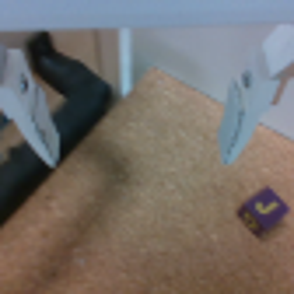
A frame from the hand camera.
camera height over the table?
39.9 cm
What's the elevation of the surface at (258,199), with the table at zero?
3.5 cm
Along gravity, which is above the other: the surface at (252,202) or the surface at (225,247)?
The surface at (252,202)
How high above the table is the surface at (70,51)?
2.4 cm
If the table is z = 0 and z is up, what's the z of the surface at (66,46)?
2.8 cm
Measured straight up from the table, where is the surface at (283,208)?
3.5 cm
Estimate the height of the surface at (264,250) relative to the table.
0.0 cm
